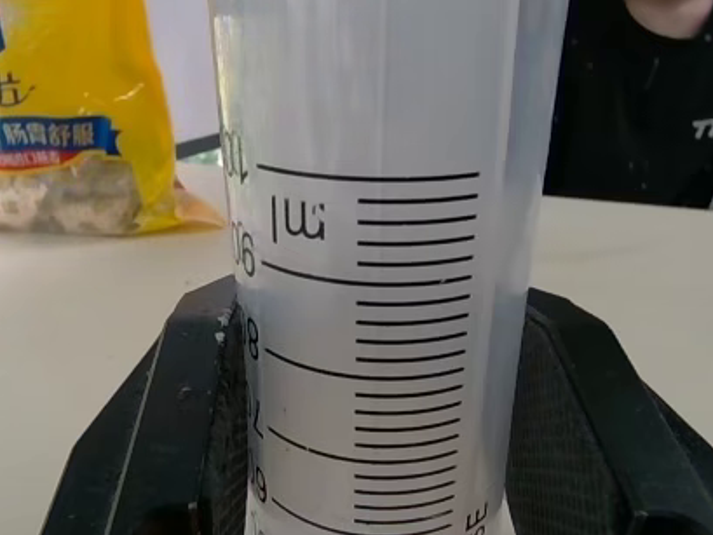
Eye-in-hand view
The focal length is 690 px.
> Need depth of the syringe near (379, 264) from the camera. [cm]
about 6.8 centimeters
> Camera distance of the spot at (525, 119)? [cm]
about 7.0 centimeters
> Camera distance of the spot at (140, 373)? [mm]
about 72 millimeters
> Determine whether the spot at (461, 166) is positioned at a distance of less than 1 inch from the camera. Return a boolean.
false
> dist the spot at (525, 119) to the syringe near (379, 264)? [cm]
about 2.1 centimeters
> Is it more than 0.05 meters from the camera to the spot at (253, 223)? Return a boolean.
true
